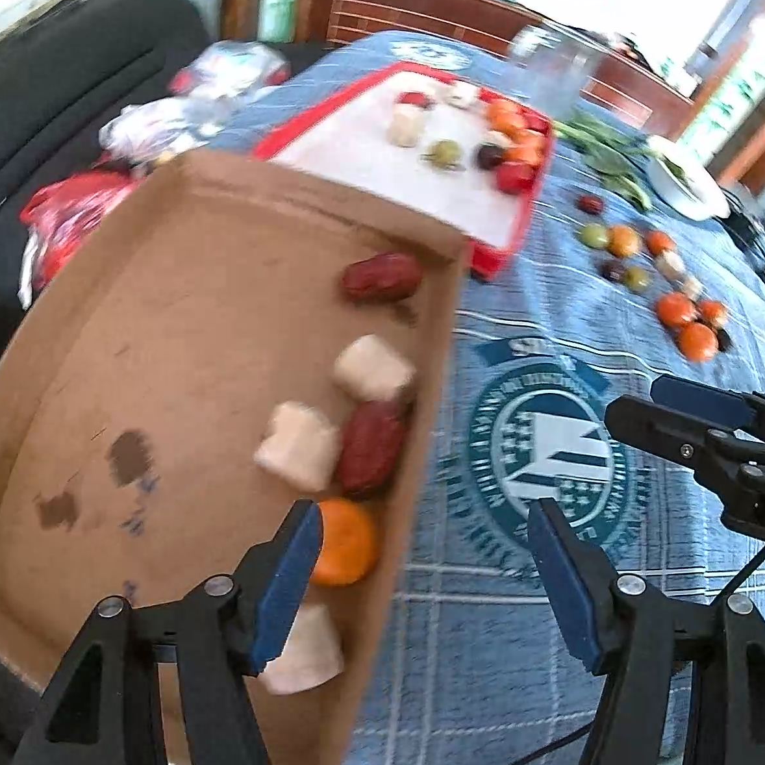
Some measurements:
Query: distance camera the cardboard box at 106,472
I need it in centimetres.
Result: Approximately 14.2 centimetres.
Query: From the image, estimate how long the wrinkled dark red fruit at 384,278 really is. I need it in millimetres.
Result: It's about 46 millimetres long.
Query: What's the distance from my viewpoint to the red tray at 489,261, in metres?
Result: I'd say 0.245 metres.
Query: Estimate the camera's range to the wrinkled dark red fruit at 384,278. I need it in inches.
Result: Approximately 8.4 inches.
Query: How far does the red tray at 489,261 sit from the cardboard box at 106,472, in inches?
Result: 9.8 inches or so.
